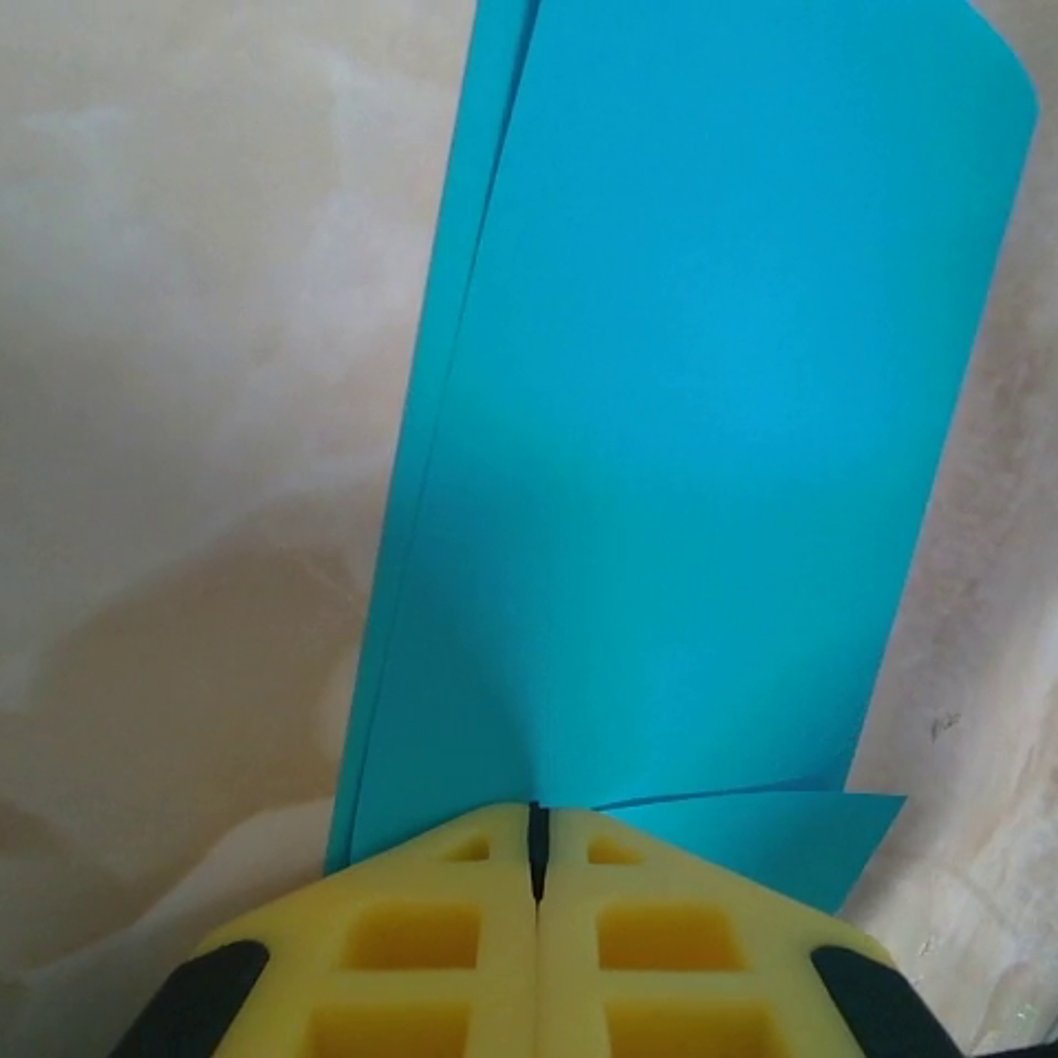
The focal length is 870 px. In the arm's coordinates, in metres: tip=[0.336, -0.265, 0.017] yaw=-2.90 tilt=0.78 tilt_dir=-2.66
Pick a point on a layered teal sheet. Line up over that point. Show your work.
Layered teal sheet: at (726, 210)
Spot straight below the gripper: (519, 839)
Gap right in the image ≈ 0.029 m
Gap up in the image ≈ 0.067 m
Image right, in the arm's axes = (cos(yaw), sin(yaw)) = (cos(-2.90), sin(-2.90)) = (-0.971, -0.239)
Image up, in the arm's axes = (-sin(yaw), cos(yaw)) = (0.239, -0.971)
Move = gap right × image right + gap up × image up = 0.029 × (-0.971, -0.239) + 0.067 × (0.239, -0.971) = (-0.012, -0.072) m
Goal = tip + move = (0.336, -0.265) + (-0.012, -0.072) = (0.324, -0.337) m
Length of the move = √((-0.012)² + (-0.072)²) = 0.073 m
Lined up before moving (within 0.02 m)? 0.073 ≥ 0.02, so no
